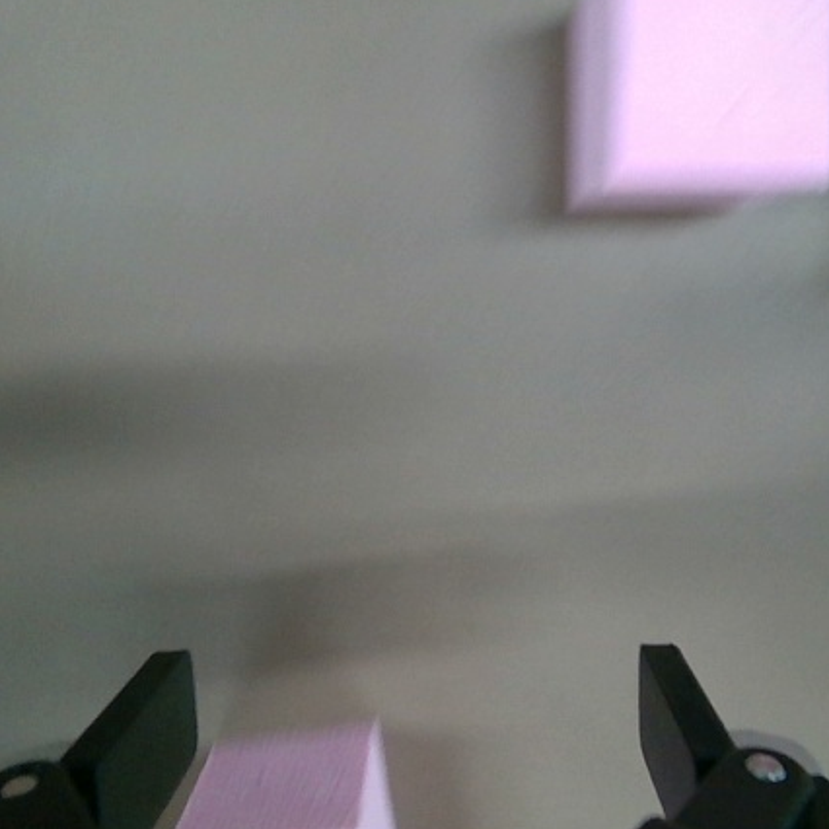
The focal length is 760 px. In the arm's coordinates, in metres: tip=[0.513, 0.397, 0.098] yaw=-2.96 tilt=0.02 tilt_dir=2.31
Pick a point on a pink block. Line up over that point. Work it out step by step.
Pink block: at (711, 24)
Going straight down, the gripper lands at: (431, 523)
Error right in the picture ≈ 0.073 m
Error up in the picture ≈ 0.144 m
Picture right, in the arm's axes = (cos(yaw), sin(yaw)) = (cos(-2.96), sin(-2.96)) = (-0.984, -0.181)
Picture up, in the arm's axes = (-sin(yaw), cos(yaw)) = (0.181, -0.984)
Move = error right × picture right + error up × picture up = 0.073 × (-0.984, -0.181) + 0.144 × (0.181, -0.984) = (-0.046, -0.155) m
Goal = tip + move = (0.513, 0.397) + (-0.046, -0.155) = (0.467, 0.242) m
Distance to move = √((-0.046)² + (-0.155)²) = 0.162 m
Already lined up (within 0.02 m)? 0.162 ≥ 0.02, so no
